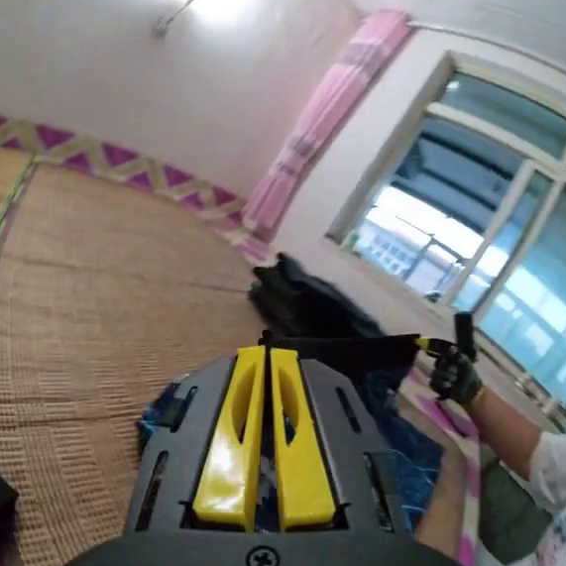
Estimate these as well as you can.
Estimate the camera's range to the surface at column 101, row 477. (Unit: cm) 20.7 cm
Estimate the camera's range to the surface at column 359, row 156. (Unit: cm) 204.6 cm
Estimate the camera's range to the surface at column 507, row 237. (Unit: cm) 147.8 cm
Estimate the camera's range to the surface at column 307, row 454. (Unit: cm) 6.7 cm
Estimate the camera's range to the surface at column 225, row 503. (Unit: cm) 5.2 cm
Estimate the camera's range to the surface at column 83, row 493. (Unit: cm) 18.0 cm
